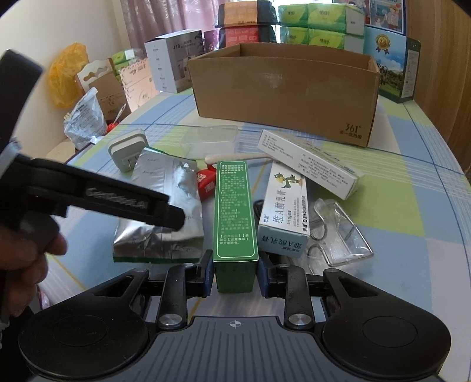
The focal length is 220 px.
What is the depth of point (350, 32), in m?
0.357
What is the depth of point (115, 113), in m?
1.080
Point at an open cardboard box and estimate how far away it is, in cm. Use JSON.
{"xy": [283, 94], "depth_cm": 31.2}
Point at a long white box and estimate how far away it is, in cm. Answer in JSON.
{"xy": [309, 164], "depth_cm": 22.1}
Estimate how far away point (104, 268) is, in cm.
20.3
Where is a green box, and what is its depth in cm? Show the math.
Pixel: (234, 211)
Endpoints: (213, 227), (255, 226)
Size in pixels = sqrt((255 - 213)^2 + (227 - 226)^2) = 42 px
Physical size ≈ 2.6 cm
Depth = focal length * physical size / size in pixels = 220 * 2.6 / 42 = 13.6 cm
